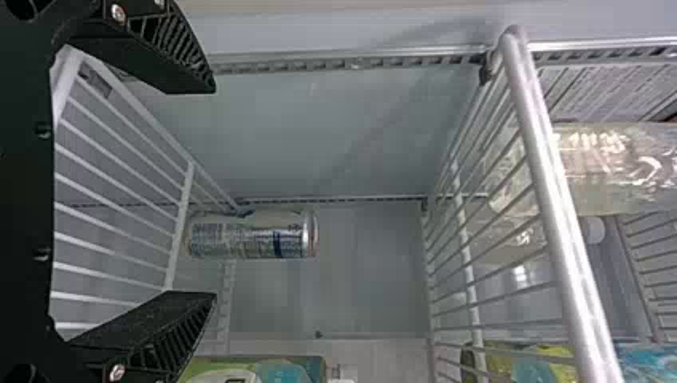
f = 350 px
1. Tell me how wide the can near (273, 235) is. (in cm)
4.6
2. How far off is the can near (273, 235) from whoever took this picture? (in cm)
35.1
